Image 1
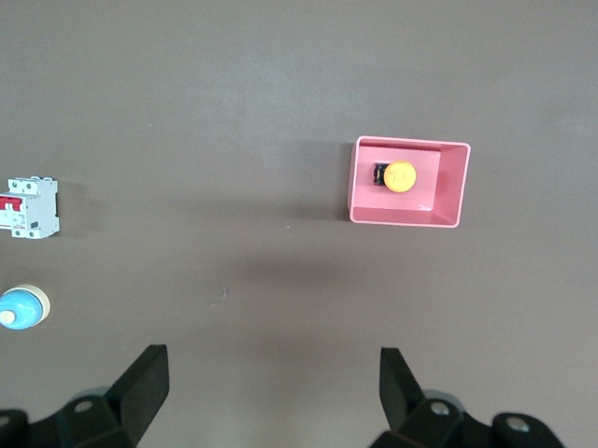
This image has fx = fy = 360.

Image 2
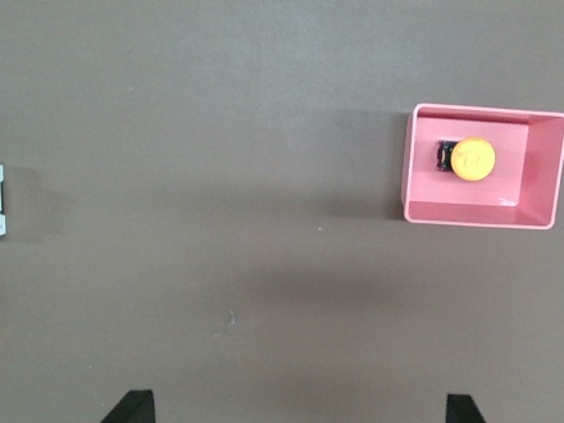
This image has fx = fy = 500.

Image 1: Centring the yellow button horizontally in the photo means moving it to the left.
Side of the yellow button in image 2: right.
